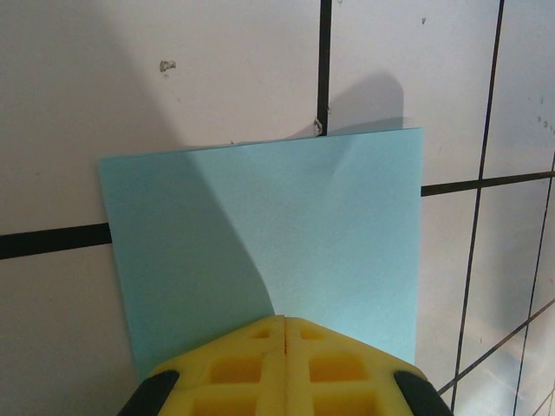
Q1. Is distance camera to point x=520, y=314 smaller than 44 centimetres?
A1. yes

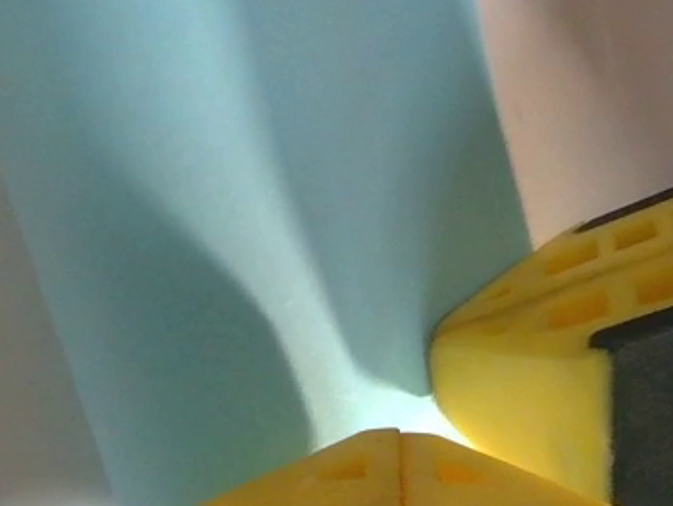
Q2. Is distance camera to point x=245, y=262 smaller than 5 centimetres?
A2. no

